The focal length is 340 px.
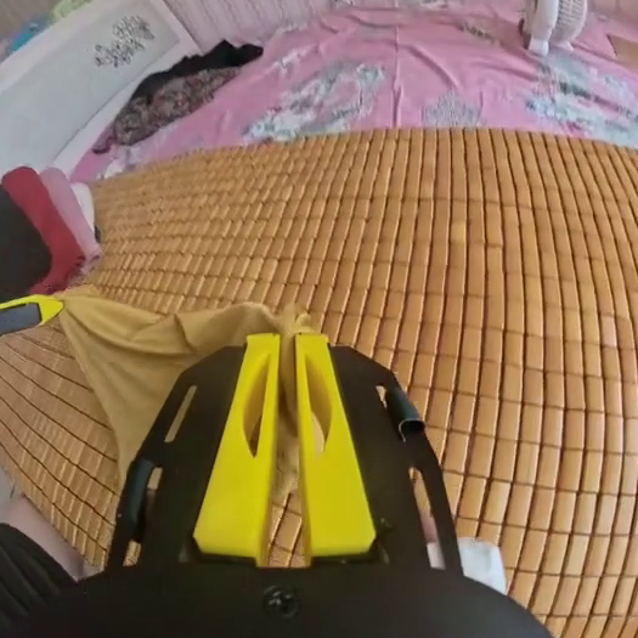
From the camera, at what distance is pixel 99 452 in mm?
367

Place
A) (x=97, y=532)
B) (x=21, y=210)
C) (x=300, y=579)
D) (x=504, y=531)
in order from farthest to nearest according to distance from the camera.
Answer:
(x=21, y=210)
(x=97, y=532)
(x=504, y=531)
(x=300, y=579)

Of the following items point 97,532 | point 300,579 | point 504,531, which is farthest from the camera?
point 97,532

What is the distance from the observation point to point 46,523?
1.160 feet

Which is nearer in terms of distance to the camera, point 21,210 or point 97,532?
point 97,532

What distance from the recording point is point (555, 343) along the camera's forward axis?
0.293m

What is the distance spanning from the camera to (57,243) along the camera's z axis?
1.707 feet

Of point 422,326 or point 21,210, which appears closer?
point 422,326

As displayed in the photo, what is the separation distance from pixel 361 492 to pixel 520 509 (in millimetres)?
263

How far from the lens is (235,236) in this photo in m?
0.493

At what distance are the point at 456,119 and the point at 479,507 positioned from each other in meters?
0.552

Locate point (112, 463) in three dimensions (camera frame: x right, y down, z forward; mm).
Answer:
(-258, 182, 354)

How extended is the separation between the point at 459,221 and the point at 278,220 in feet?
0.812

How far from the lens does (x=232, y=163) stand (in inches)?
23.68

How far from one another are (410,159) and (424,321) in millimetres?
266

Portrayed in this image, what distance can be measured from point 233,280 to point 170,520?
41.2cm

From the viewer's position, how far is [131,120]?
34.77 inches

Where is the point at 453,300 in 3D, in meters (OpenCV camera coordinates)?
(0.142, -0.020, 0.344)

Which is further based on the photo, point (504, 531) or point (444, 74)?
point (444, 74)

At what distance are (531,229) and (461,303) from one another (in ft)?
0.461

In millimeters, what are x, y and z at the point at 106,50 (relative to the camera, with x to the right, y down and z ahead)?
(-776, -1047, 901)

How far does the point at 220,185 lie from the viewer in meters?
0.573

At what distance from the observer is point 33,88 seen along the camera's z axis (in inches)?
28.30
